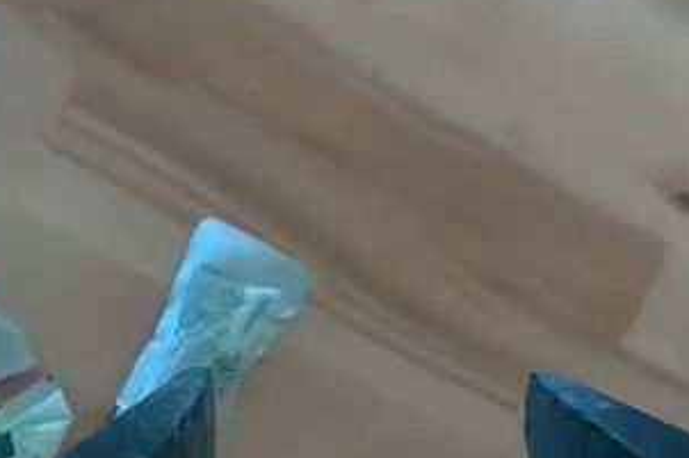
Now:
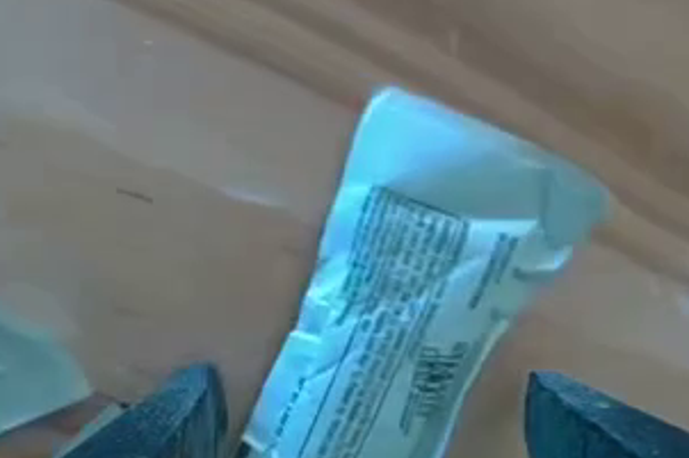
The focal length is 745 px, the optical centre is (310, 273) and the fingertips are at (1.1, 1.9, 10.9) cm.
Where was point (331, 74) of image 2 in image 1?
[182, 207]
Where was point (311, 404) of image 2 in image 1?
[156, 380]
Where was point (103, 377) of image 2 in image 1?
[40, 360]
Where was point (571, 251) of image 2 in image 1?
[297, 307]
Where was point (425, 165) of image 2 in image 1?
[226, 256]
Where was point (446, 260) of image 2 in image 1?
[232, 305]
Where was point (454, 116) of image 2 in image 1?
[243, 234]
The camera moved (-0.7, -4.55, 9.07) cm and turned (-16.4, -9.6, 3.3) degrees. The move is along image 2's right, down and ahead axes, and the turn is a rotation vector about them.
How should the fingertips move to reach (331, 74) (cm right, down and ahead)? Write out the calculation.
Same point in image 1: (182, 207)
Lens distortion: small
With the camera's turn undone = (182, 207) rotated by (16.4, 9.6, -3.3) degrees = (294, -13)
Shift in y = -13 - 74 = -87 px
Pixels from centre = -13 - 273 = -286 px
Depth = (focal length * move down - pixels from centre * move ahead) / shift = (745 * (-4.55) - (-286) * 9.07) / (-87) = (-3389.75 - (-2594.02)) / (-87) = -795.73 / (-87) = 9.1 cm
Right of the camera = (x - centre x) * depth / focal length = (331 - 310) * 9.1 / 745 = 0.3 cm
Down from the camera = (y - centre y) * depth / focal length = (74 - 273) * 9.1 / 745 = -2.4 cm
Offset = (right, down, depth) - fingertips = (0.3, -2.4, 9.1) - (1.1, 1.9, 10.9) = (-0.8, -4.3, -1.8) cm
Between the fingers? no
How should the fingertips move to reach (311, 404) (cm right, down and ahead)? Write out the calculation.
Same point in image 1: (156, 380)
Lens distortion: small
With the camera's turn undone = (156, 380) rotated by (16.4, 9.6, -3.3) degrees = (284, 170)
Shift in y = 170 - 404 = -234 px
Pixels from centre = 170 - 273 = -103 px
Depth = (focal length * move down - pixels from centre * move ahead) / shift = (745 * (-4.55) - (-103) * 9.07) / (-234) = (-3389.75 - (-934.21)) / (-234) = -2455.54 / (-234) = 10.5 cm
Right of the camera = (x - centre x) * depth / focal length = (311 - 310) * 10.5 / 745 = 0.0 cm
Down from the camera = (y - centre y) * depth / focal length = (404 - 273) * 10.5 / 745 = 1.8 cm
Offset = (right, down, depth) - fingertips = (0.0, 1.8, 10.5) - (1.1, 1.9, 10.9) = (-1.1, -0.1, -0.4) cm
Between the fingers? yes
